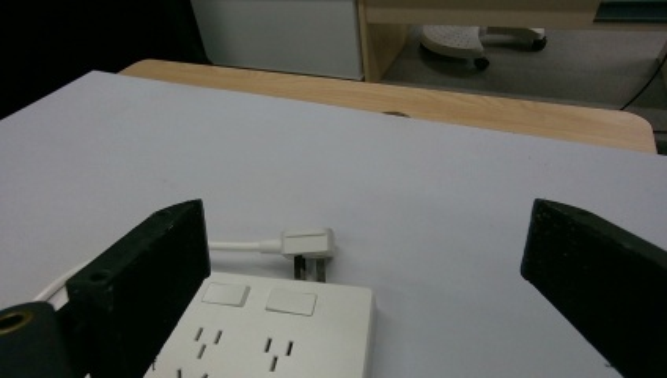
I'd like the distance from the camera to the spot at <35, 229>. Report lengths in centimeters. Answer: About 32.4 centimeters.
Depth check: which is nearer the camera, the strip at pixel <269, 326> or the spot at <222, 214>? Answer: The strip at pixel <269, 326>, it seems.
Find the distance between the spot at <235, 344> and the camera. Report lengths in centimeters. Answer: 19.3 centimeters or so.
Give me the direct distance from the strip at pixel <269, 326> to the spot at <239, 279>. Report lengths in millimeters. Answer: ~41 millimeters
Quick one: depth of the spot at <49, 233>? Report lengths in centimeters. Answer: That's 31.7 centimeters.
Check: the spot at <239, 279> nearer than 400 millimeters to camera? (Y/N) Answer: Y
